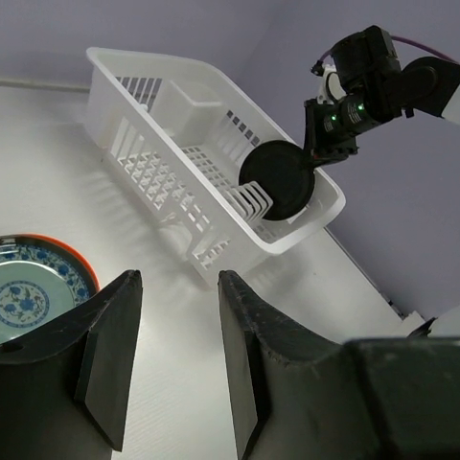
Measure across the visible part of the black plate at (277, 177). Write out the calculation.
True span ≈ 14.7 cm
Opposite edges: (257, 146), (301, 209)
Span in the image = √((301 - 257)² + (209 - 146)²) = 77 px
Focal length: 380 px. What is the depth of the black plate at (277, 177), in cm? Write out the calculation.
Depth = focal length × true span / span in the image = 380 × 14.7 / 77 = 72.5 cm
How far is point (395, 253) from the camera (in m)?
0.81
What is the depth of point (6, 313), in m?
0.36
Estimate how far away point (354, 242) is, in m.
0.87
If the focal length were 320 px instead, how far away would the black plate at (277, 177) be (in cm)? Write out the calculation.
Depth = focal length × true span / span in the image = 320 × 14.7 / 77 = 61.1 cm
